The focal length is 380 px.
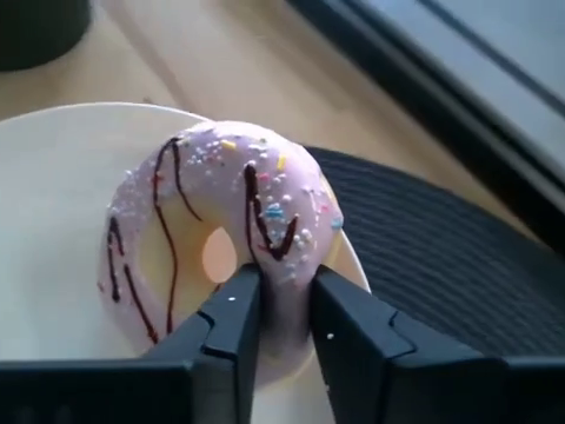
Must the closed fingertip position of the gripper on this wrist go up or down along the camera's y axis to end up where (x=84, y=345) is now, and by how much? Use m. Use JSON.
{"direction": "down", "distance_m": 0.031}

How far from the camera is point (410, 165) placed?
194mm

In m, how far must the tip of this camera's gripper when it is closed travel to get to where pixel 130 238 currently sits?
0.05

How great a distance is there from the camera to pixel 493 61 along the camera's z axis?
0.23 m

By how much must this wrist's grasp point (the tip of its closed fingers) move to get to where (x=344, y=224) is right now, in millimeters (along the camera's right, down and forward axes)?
(25, -13, 62)

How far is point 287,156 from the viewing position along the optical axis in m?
0.10

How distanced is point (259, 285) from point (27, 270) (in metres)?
0.11

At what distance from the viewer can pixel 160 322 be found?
0.361 ft

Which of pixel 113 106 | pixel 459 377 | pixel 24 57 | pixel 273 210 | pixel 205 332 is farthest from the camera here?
pixel 24 57

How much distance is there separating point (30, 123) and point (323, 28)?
167 mm

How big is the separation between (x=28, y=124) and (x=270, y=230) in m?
0.12

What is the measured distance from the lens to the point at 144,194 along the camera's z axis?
0.11 meters

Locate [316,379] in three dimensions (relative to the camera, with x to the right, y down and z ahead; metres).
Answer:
(0.012, 0.061, 0.139)

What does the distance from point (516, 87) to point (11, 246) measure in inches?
10.28

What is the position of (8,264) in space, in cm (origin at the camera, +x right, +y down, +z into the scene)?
(-10.9, 2.1, 14.2)

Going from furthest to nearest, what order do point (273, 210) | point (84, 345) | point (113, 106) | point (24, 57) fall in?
point (24, 57)
point (113, 106)
point (84, 345)
point (273, 210)

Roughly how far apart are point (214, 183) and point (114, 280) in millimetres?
45

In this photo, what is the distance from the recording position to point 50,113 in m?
0.15

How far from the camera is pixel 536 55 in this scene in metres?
0.23

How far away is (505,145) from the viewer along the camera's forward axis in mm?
192

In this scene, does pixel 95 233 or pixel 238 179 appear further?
pixel 95 233

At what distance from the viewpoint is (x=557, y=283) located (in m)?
0.17

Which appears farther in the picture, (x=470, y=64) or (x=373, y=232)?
(x=470, y=64)

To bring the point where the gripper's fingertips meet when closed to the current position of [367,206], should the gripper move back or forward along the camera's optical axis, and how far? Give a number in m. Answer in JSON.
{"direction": "forward", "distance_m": 0.068}

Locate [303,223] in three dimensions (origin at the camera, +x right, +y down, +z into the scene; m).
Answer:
(0.005, 0.003, 0.097)

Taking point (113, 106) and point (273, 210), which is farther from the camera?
point (113, 106)
